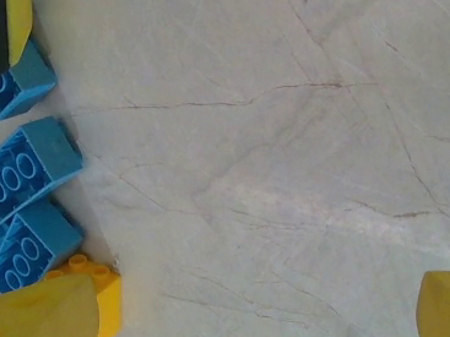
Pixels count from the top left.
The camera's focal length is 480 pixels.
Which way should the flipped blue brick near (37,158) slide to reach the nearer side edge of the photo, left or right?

left

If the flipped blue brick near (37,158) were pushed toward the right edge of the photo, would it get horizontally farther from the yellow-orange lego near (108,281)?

no

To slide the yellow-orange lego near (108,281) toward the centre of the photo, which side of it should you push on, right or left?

left

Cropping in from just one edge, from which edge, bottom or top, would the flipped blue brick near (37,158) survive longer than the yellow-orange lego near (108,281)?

bottom

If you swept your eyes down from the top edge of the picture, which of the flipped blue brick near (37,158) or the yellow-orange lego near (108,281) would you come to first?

the flipped blue brick

